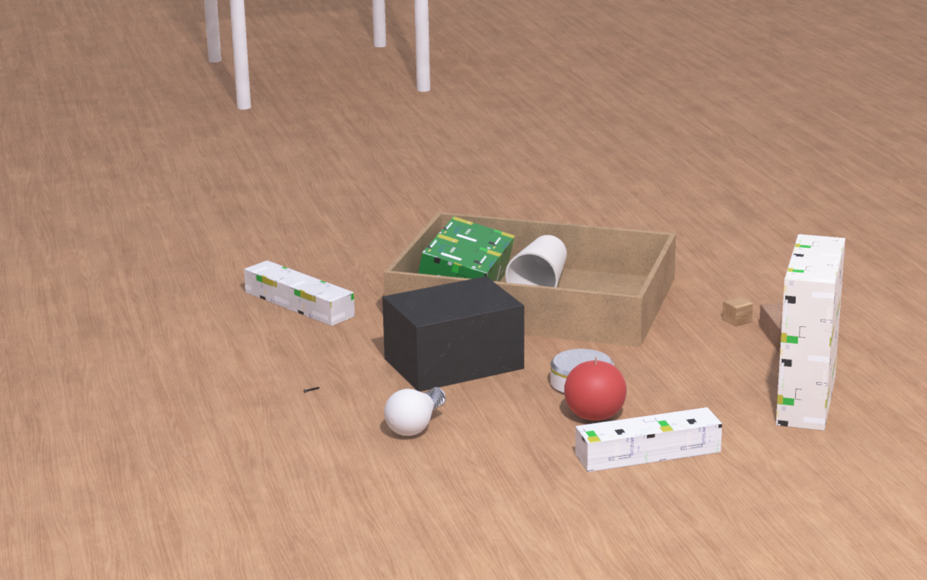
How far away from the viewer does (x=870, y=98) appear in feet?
11.648

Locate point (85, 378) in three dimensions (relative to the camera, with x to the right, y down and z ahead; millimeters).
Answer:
(-519, 121, 2391)

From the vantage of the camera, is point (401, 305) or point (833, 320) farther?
point (401, 305)

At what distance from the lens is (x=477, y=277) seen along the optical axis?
2551 mm

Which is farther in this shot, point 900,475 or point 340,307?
point 340,307

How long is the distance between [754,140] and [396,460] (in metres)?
1.403

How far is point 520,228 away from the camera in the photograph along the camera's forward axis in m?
2.719

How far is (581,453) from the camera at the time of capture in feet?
7.013

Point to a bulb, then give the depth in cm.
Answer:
(412,409), 218.5 cm

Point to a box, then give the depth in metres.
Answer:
(300,293), 2.567 metres

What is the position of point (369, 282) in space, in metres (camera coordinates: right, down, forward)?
(-0.145, -0.012, 2.691)

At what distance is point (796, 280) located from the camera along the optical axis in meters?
2.146

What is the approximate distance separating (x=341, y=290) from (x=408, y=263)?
118 millimetres

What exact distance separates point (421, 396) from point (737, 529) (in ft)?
1.459

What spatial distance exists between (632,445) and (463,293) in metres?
0.389

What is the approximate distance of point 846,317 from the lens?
8.330 ft

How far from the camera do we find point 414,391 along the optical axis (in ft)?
7.230

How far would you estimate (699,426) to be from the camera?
7.024 ft

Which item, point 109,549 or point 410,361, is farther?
point 410,361
